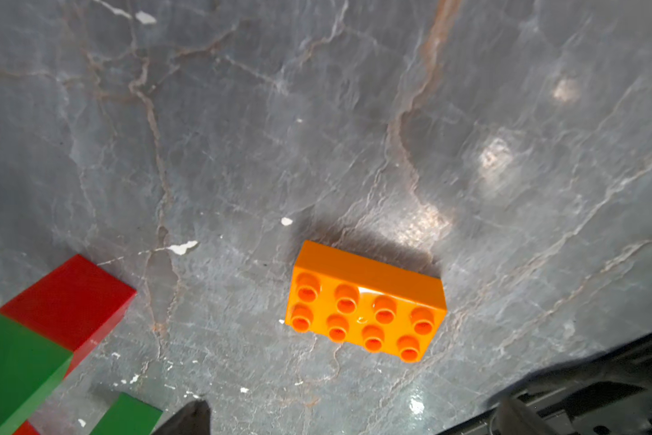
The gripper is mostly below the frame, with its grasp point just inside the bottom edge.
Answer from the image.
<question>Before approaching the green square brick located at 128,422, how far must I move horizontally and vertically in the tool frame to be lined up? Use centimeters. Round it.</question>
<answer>In the gripper frame, pointing the fingers straight at the green square brick located at 128,422 calls for a shift of 16 centimeters left and 11 centimeters down.</answer>
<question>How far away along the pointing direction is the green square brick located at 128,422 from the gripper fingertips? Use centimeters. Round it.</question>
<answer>Around 7 centimeters to go.</answer>
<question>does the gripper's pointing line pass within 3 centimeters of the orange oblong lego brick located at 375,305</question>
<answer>Yes.</answer>
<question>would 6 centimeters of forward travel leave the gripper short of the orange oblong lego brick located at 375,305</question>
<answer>No.</answer>
